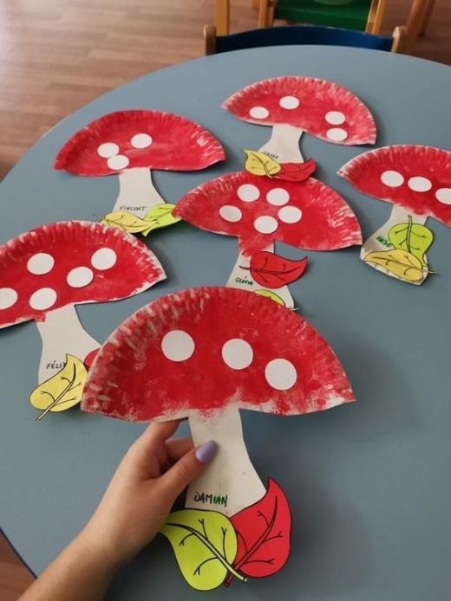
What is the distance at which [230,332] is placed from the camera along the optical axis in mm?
678

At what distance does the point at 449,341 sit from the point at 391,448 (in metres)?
0.18

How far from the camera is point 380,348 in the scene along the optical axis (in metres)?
0.69

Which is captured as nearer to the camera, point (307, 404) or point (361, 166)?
point (307, 404)

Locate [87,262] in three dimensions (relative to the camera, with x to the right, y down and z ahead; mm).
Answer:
(-194, -53, 765)

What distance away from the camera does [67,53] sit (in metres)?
2.37

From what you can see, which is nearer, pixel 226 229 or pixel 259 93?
pixel 226 229

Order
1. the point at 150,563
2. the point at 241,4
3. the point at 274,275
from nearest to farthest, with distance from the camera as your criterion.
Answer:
the point at 150,563
the point at 274,275
the point at 241,4

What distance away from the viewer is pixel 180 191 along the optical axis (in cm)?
87

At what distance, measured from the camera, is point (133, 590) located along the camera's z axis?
53cm

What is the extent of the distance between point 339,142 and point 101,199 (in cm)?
42

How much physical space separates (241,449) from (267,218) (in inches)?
14.5

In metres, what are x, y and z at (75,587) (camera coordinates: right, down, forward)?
(-0.14, 0.27, 0.52)

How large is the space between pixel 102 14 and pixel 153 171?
209 cm

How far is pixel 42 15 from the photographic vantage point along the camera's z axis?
2.58 m

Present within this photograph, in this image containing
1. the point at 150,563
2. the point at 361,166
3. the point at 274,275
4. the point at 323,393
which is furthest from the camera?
the point at 361,166

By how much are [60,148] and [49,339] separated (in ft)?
1.31

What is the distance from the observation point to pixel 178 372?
0.64 meters

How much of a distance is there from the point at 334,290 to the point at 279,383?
177 mm

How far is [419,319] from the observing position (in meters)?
0.72

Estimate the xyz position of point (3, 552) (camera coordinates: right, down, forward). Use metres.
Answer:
(-0.47, 0.53, 1.14)

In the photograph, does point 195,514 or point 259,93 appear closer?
point 195,514

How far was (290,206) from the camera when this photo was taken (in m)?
0.84
